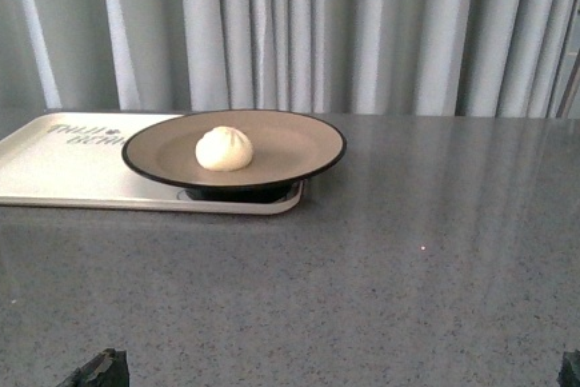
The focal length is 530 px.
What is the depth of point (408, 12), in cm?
75.1
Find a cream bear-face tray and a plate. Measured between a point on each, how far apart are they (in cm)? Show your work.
Cream bear-face tray: pixel (59, 160), depth ≈ 62.7 cm
Plate: pixel (296, 146), depth ≈ 58.4 cm
Offset across the image ≈ 28.1 cm
Depth offset = 62.7 - 58.4 = 4.3 cm
Total distance = √(offset across the image² + depth offset²) = √(28.1² + 4.3²) = 28.4 cm
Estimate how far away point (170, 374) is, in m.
0.33
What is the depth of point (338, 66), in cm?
78.7
